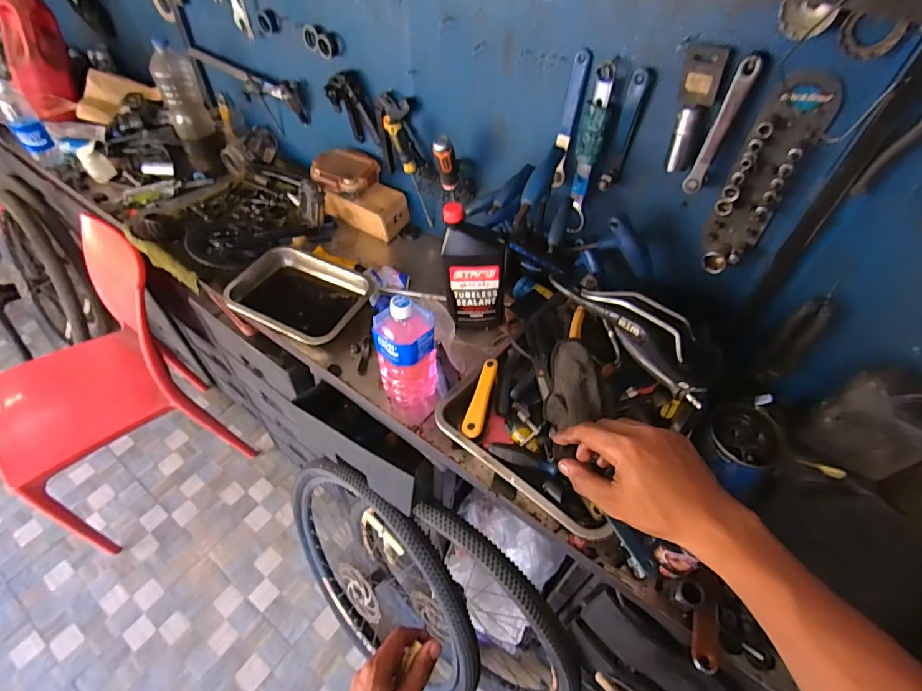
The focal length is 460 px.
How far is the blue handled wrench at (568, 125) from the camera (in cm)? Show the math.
Opposite edges: (585, 47), (554, 187)
Real span parallel to the image plane ≈ 21.8 cm
Span in pixels = √((585 − 554)² + (187 − 47)²) = 143 px
Distance from the camera = focal length × real span / span in pixels = 460 × 21.8 / 143 = 70.1 cm
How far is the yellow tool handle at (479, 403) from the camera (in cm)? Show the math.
Opposite edges: (495, 359), (469, 438)
Real span parallel to the image plane ≈ 12.5 cm
Span in pixels = √((495 − 469)² + (438 − 359)²) = 83 px
Distance from the camera = focal length × real span / span in pixels = 460 × 12.5 / 83 = 69.3 cm
